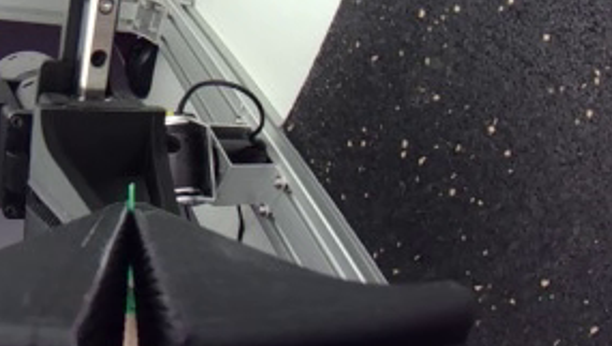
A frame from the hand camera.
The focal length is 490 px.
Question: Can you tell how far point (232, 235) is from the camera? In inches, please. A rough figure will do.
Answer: 25 in

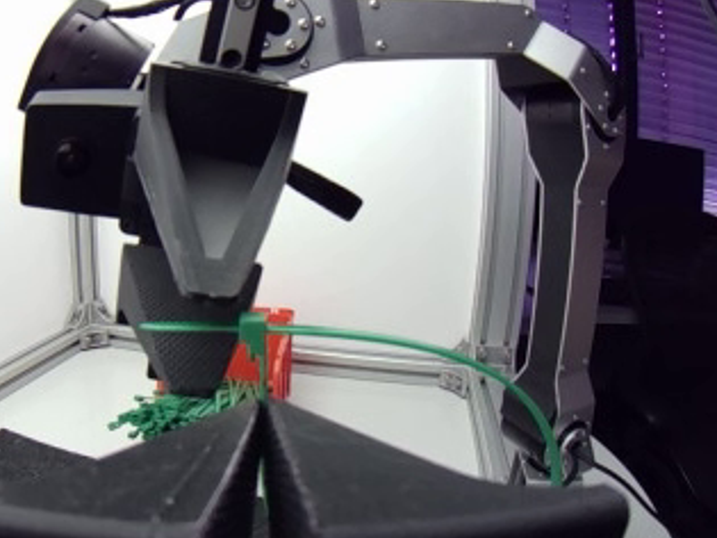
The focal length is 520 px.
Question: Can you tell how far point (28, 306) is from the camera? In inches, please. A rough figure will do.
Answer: 29 in

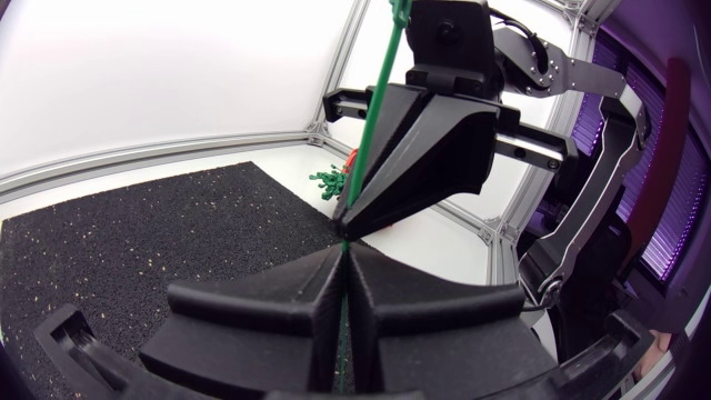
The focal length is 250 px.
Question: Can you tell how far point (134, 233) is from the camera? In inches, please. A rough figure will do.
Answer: 10 in

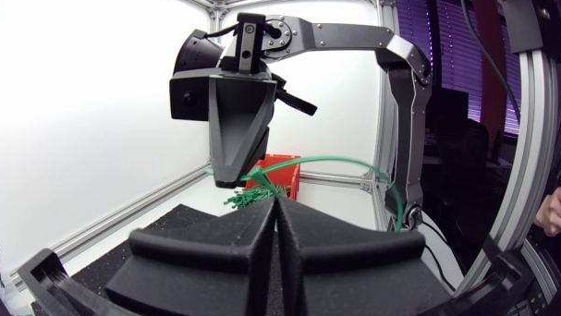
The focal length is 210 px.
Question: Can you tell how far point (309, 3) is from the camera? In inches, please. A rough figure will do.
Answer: 26 in

